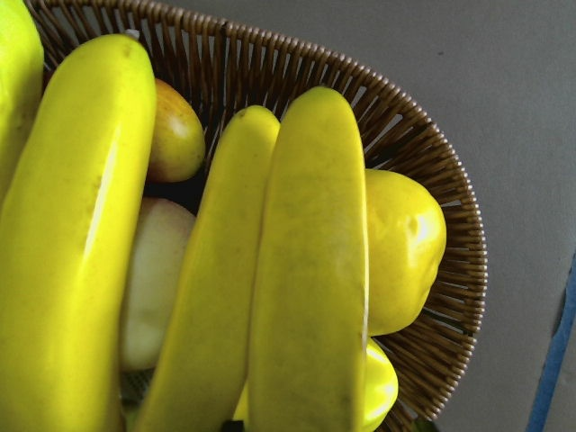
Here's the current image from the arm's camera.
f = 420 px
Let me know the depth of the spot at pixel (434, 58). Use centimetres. 23.7 cm.
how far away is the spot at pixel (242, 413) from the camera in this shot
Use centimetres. 12.9 cm.
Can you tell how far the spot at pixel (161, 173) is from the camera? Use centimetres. 19.6 cm.
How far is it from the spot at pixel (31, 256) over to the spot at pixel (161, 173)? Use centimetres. 7.6 cm.
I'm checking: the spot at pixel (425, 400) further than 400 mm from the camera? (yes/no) No.
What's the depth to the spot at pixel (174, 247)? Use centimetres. 17.2 cm.
